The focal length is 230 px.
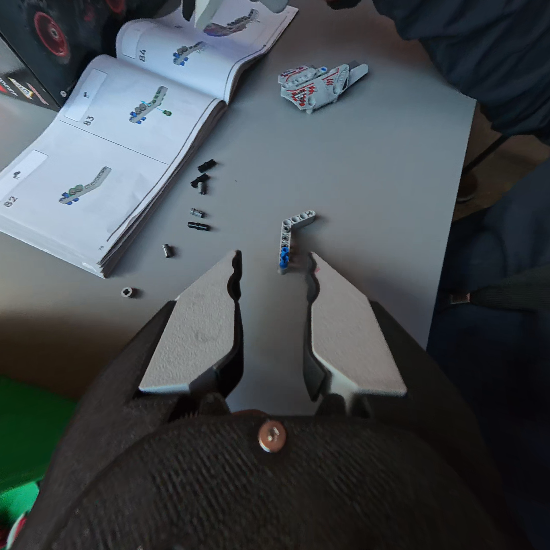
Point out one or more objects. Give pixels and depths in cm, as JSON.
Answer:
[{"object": "bent grey beam", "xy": [286, 234], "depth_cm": 17.6}, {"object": "grey table", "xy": [357, 178], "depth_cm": 21.5}, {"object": "grey bush", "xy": [128, 292], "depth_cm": 17.0}, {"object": "booklet", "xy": [104, 149], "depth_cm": 20.2}]

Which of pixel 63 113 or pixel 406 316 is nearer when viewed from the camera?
pixel 406 316

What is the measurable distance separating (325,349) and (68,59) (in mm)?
318

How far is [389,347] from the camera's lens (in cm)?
7.4

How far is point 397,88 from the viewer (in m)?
0.26

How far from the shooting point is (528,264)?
0.17m

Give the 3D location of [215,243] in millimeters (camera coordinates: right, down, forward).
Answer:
(-48, -26, 186)

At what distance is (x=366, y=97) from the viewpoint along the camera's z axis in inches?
9.82

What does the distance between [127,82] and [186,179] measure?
112 mm

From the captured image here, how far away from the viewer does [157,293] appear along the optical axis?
17.1 centimetres

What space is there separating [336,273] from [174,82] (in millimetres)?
255

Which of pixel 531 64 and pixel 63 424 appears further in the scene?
pixel 531 64

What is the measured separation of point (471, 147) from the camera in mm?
1286

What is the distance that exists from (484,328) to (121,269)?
28.2cm

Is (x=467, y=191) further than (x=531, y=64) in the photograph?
Yes

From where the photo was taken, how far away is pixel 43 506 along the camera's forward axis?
0.04 m

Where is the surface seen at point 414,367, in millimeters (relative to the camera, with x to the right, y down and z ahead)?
(41, 27, 68)

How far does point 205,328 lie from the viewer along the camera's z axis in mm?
81
